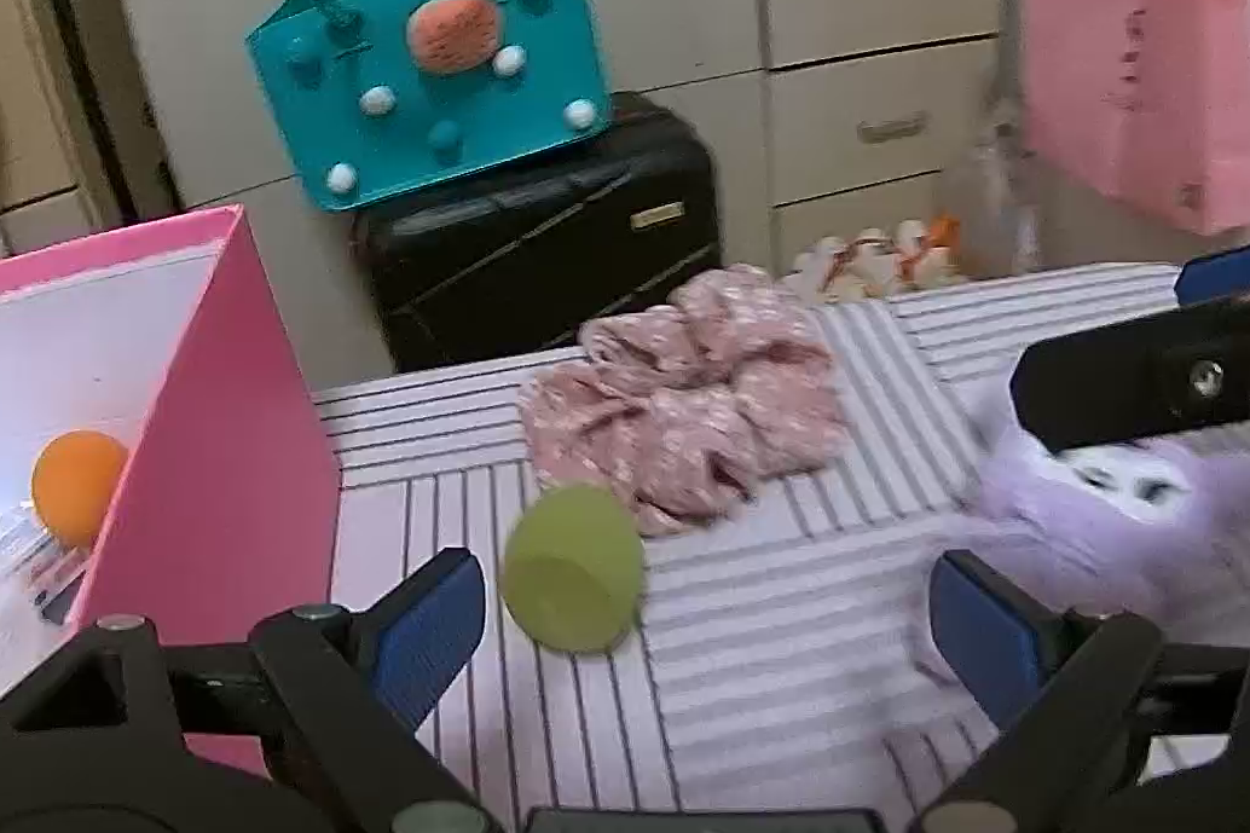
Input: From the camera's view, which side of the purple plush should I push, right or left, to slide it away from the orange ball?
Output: Left
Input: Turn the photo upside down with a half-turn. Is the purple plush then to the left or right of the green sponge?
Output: Left
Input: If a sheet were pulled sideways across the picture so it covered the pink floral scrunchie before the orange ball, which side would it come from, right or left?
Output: Right
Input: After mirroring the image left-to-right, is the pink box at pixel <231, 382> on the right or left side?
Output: Right
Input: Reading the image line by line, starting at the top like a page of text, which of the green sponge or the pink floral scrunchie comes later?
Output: The green sponge
